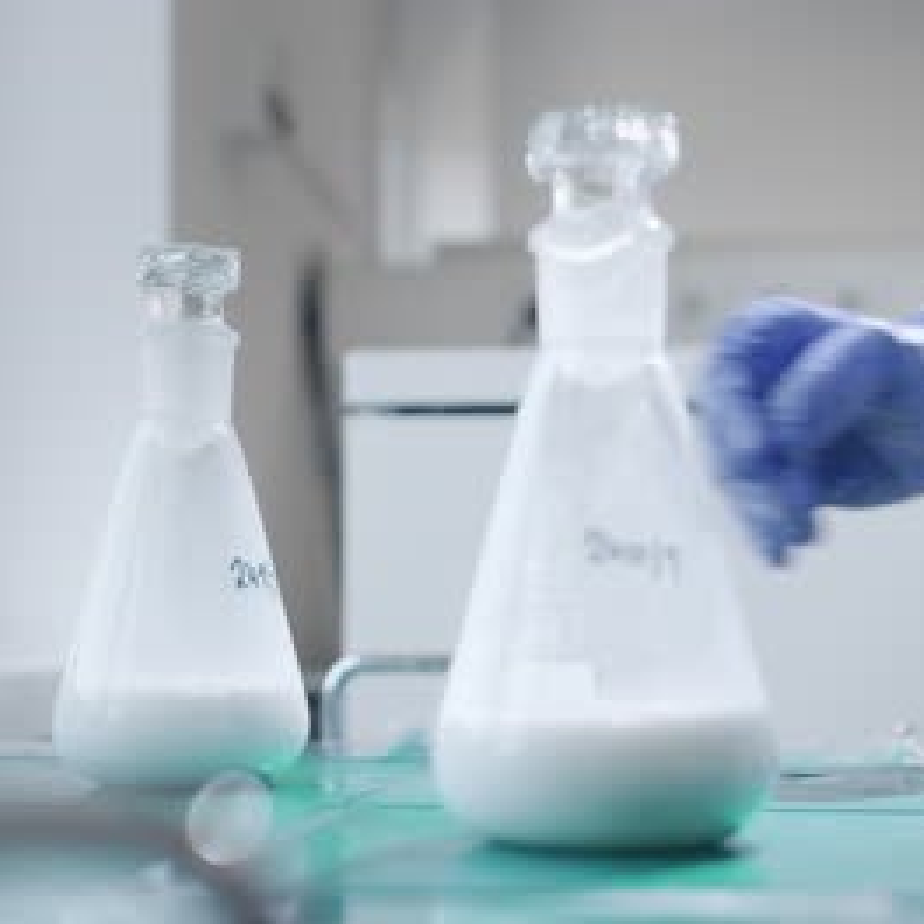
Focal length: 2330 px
### Let me know whether the flask neck near (603,274) exceeds 21 millimetres in width.
Yes.

### Which one's further back, the conical flask near (603,551) or the white cabinet near (813,624)?
That would be the white cabinet.

### Measure longest side of the conical flask near (603,551). In mm, please.
It's about 199 millimetres long.

